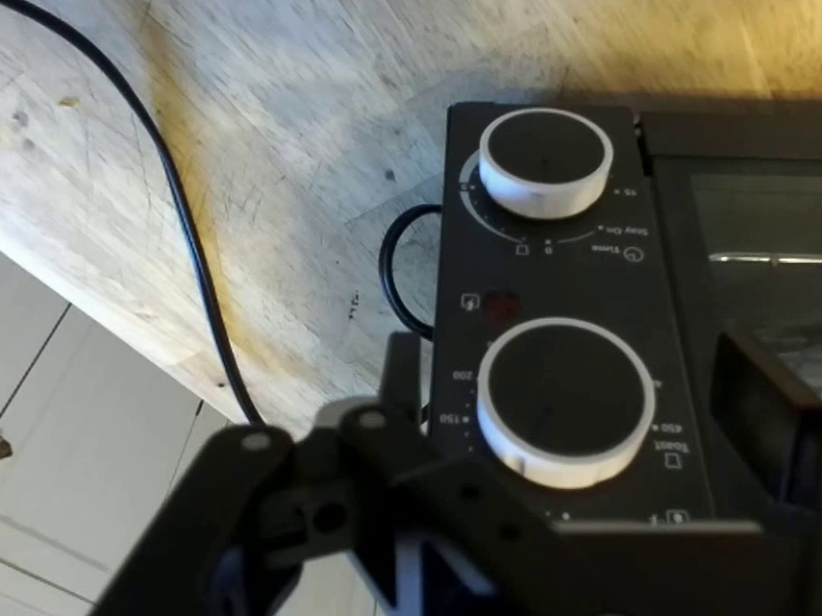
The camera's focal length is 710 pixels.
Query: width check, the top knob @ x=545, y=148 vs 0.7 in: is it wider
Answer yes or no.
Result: Yes
